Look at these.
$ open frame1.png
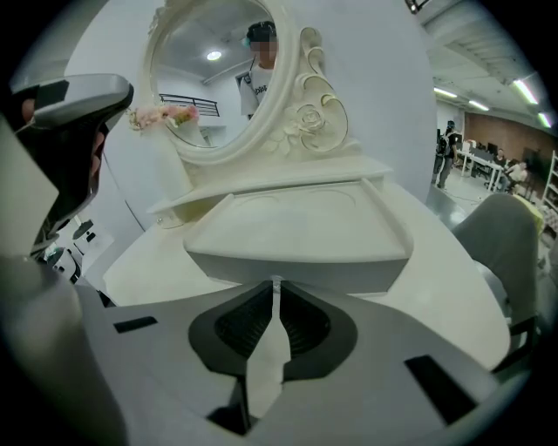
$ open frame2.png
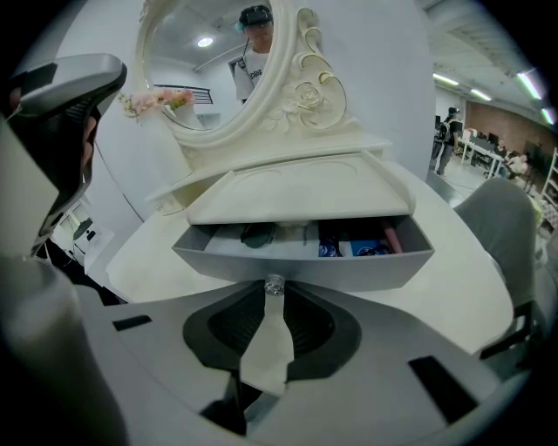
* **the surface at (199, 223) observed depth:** 15 centimetres.
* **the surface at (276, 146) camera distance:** 32 centimetres.
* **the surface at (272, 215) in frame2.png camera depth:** 12 centimetres.
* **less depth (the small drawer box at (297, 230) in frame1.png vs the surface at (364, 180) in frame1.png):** The small drawer box at (297, 230) in frame1.png.
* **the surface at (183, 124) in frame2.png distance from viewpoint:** 32 centimetres.
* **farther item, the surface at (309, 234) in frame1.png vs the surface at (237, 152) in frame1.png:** The surface at (237, 152) in frame1.png.
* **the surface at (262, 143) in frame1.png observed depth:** 30 centimetres.
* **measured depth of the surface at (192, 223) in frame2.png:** 15 centimetres.
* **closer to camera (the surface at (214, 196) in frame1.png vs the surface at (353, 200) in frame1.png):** The surface at (353, 200) in frame1.png.
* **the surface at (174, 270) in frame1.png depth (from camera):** 22 centimetres.
